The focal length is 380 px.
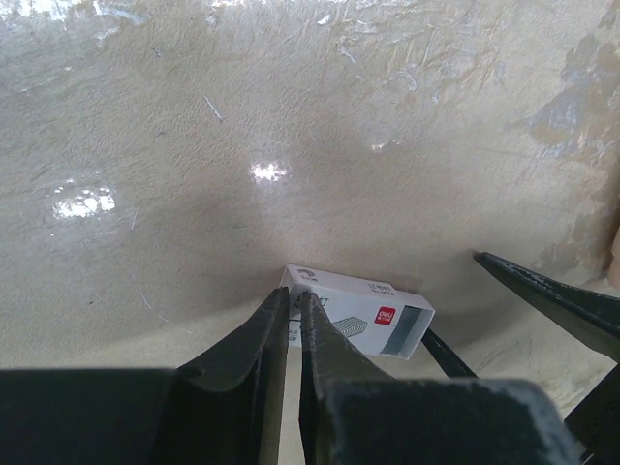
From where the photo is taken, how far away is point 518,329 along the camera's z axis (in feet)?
0.76

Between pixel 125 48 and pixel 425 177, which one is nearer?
pixel 125 48

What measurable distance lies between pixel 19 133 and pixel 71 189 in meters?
0.02

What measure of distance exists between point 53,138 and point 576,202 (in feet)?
0.77

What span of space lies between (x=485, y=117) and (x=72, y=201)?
16.0cm

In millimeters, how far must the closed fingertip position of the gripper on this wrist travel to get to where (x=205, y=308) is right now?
38

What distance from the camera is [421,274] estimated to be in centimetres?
18.5

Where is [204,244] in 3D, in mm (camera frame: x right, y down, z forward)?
(-42, 3, 142)

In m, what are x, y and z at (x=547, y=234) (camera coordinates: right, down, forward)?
(0.126, 0.000, 0.203)

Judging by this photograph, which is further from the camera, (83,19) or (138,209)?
(138,209)

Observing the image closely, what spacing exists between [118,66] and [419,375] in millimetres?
208

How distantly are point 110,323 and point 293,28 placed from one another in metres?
0.12

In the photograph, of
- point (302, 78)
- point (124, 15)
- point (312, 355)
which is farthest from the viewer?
point (302, 78)

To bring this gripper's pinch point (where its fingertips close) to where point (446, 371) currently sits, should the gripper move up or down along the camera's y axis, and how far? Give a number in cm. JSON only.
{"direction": "down", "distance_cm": 3.6}

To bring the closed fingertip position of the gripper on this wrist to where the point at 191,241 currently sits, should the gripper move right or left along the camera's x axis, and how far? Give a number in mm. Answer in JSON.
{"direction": "left", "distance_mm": 38}

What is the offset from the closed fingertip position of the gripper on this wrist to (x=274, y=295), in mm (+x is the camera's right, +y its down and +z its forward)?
(-6, -3, -16)

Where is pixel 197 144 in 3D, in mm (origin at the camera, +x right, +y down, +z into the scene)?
(-40, -30, 126)

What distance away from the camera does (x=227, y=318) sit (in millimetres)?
159

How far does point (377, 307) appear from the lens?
160mm

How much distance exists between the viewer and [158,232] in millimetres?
134

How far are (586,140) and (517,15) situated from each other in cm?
7.8

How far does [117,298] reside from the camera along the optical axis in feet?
0.46

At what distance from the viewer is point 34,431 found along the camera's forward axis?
0.03 meters

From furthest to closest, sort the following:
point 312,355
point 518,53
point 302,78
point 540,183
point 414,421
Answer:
point 540,183 → point 518,53 → point 302,78 → point 312,355 → point 414,421

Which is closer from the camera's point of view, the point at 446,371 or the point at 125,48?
the point at 125,48

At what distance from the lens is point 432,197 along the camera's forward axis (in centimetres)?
16.7

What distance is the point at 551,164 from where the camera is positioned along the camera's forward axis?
18.1 cm
